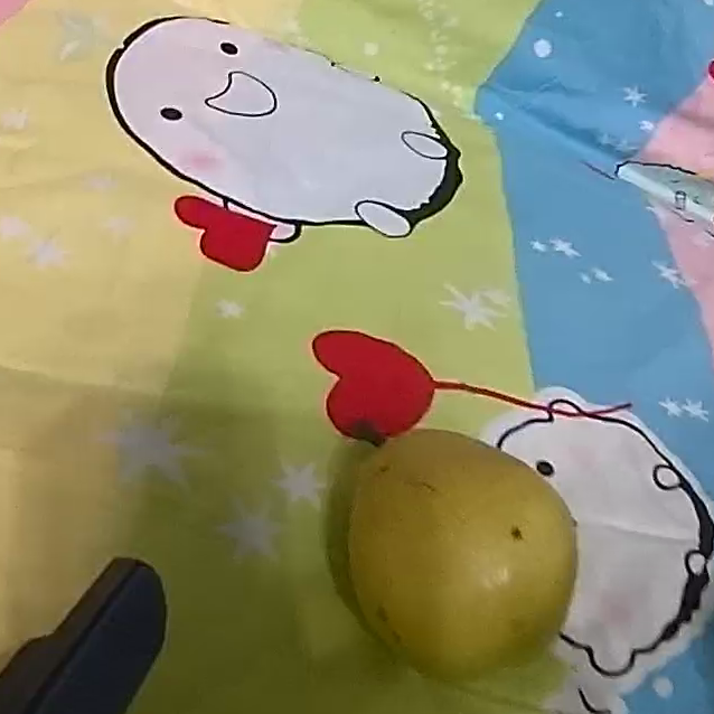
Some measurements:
The pear measures 0.054 metres across.
In camera coordinates, the pear has a depth of 0.140 metres.
